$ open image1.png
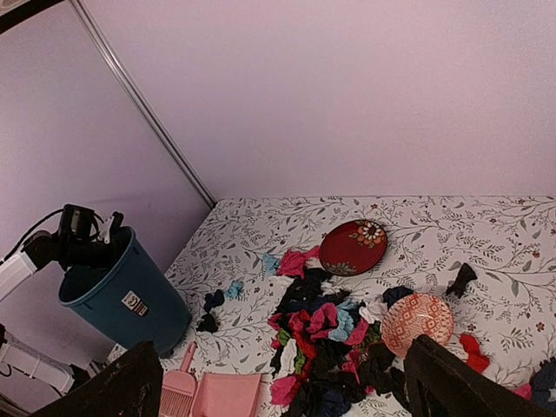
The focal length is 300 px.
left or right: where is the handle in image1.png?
Left
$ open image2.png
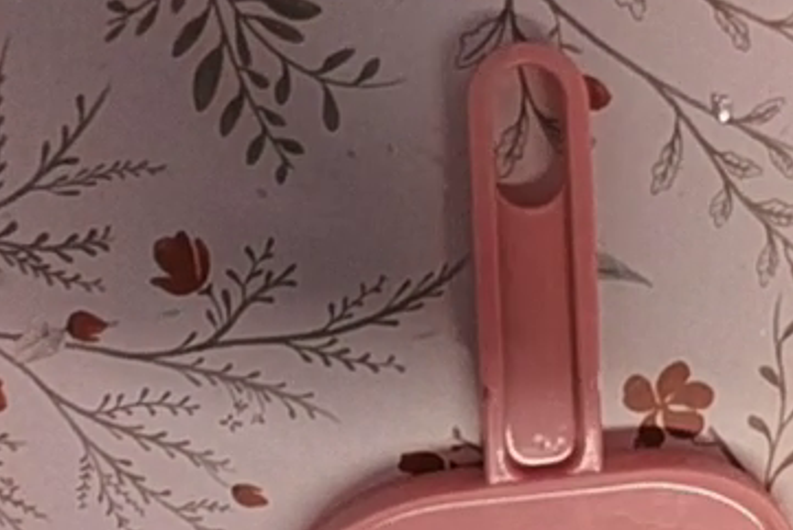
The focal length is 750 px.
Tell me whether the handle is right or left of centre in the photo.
Right
